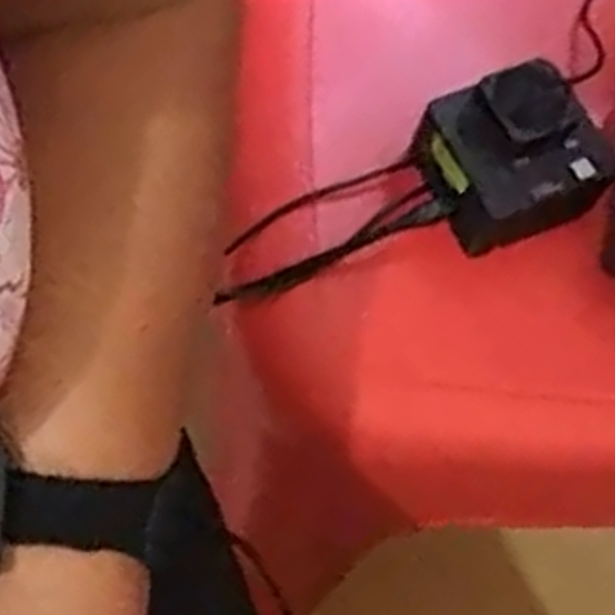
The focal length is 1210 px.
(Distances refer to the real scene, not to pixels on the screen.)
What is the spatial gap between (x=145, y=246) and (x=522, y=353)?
1.021 feet

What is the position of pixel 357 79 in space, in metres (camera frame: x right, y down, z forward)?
(0.027, -0.125, 0.664)

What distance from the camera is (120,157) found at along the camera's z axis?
319mm

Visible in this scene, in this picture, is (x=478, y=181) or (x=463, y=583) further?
(x=463, y=583)

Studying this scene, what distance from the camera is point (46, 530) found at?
1.023ft

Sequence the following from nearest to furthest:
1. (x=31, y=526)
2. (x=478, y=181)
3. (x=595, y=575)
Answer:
(x=31, y=526), (x=478, y=181), (x=595, y=575)

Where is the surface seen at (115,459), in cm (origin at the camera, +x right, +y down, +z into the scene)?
(-5.0, 4.0, 31.8)

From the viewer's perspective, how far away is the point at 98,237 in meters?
0.32

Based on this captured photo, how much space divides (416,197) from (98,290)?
321 millimetres

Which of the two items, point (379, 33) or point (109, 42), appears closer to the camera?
point (109, 42)

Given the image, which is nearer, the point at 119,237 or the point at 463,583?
the point at 119,237

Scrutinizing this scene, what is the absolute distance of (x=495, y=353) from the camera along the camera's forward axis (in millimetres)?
593

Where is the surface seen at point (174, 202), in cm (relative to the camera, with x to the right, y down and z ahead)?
(-3.7, -2.9, 33.1)

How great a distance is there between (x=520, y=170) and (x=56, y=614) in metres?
0.36

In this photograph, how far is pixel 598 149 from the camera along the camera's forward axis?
1.980ft

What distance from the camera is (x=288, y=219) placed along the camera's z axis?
2.110ft

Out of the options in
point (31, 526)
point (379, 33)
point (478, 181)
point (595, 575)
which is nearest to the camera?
point (31, 526)

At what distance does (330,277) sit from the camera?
0.60 metres

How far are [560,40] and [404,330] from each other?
0.20m

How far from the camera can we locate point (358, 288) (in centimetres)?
59.6

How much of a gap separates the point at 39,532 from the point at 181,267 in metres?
0.08

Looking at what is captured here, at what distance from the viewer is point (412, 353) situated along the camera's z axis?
588 mm
